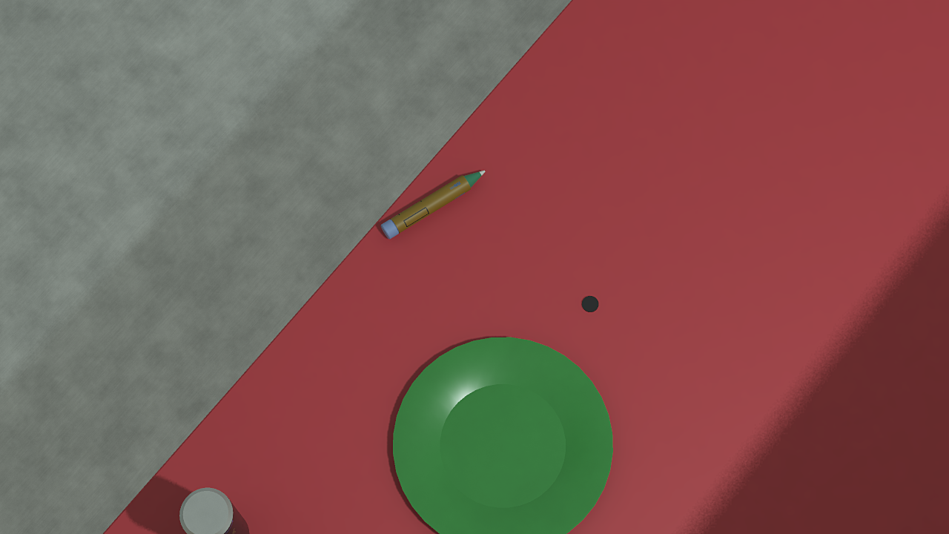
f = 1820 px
Question: What depth would a depth sensor at the camera report for the coin located at <590, 304> in metres?
Answer: 2.00 m

Question: What depth would a depth sensor at the camera report for the surface at <742, 138> in metres?
Answer: 2.06 m

Question: What depth would a depth sensor at the camera report for the plate located at <503, 440> in metres?
Answer: 1.95 m

Question: What depth would a depth sensor at the camera report for the marker located at <430, 204> in metres?
Answer: 2.02 m

